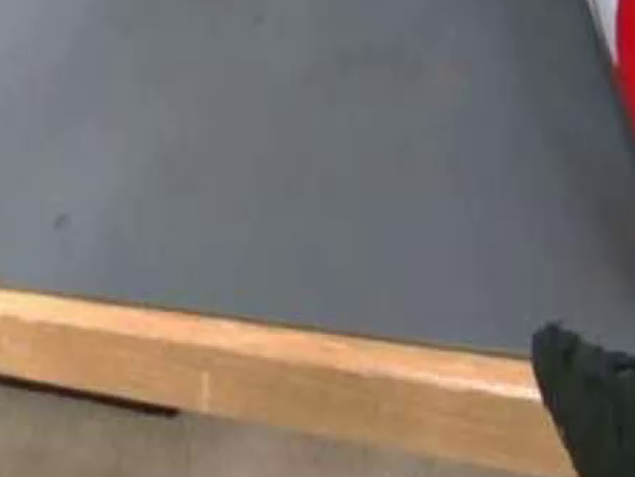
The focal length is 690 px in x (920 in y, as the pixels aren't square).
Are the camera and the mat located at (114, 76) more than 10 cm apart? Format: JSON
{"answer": true}
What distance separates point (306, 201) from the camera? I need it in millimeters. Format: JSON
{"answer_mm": 252}
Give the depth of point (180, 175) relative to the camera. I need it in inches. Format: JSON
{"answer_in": 10}
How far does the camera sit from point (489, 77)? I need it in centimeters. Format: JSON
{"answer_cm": 30}
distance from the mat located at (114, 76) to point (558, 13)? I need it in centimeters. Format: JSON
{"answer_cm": 20}
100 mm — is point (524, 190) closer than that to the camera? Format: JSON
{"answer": false}
